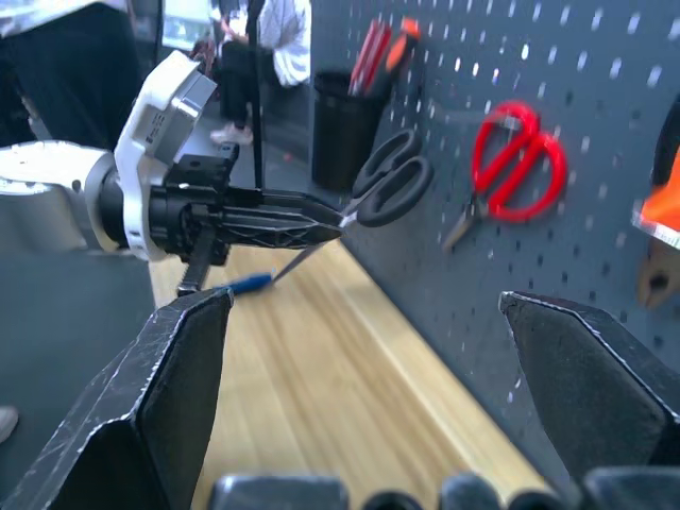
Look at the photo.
the surface at <372, 402> to the blue screwdriver located at <250, 282> dist	9 inches
lens-to-blue screwdriver located at <250, 282> distance	22 inches
range to the surface at <573, 460>	3 inches
the surface at <147, 228> depth	10 inches
the surface at <500, 26> distance from viewpoint	13 inches
the surface at <391, 286> to the surface at <147, 228> straight line	14 inches
the surface at <391, 286> depth estimate	22 inches
estimated depth of the surface at <372, 402>	17 inches
